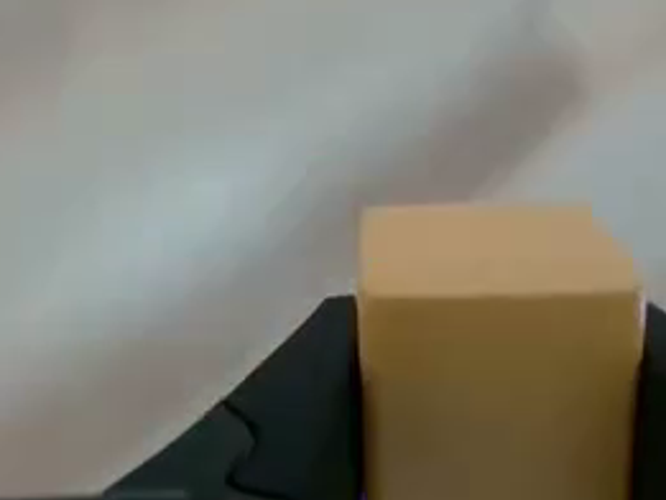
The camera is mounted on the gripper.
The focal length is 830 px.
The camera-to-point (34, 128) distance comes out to 23.1 cm.
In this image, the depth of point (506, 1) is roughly 24.6 cm.
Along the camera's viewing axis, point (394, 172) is 23.5 cm out.
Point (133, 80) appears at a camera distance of 23.5 cm.
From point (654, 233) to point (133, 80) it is 15.6 cm.
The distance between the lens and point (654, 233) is 23.6 cm.
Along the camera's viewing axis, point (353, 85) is 23.9 cm out.
